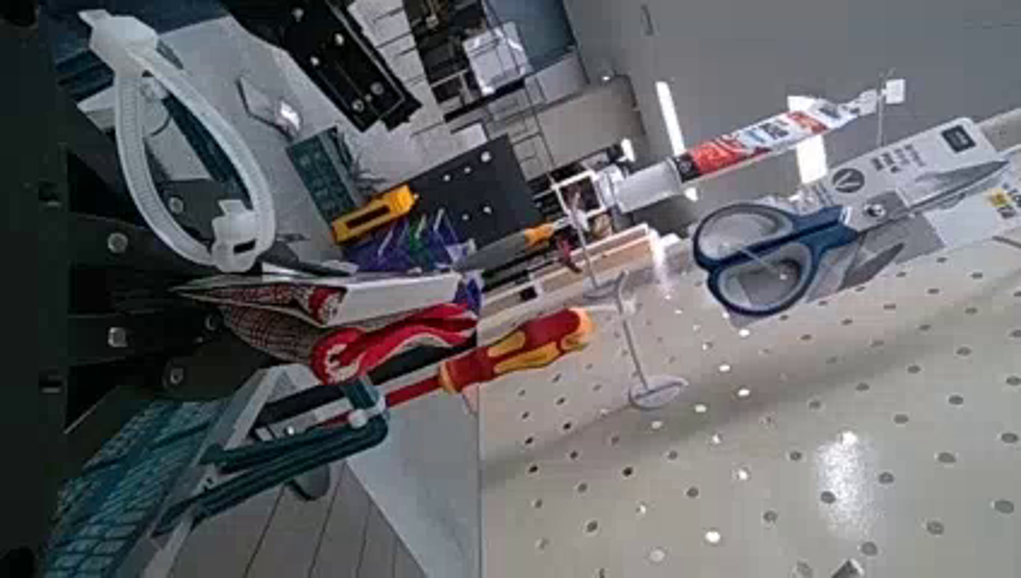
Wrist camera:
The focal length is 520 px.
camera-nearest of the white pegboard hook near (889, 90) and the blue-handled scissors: the blue-handled scissors
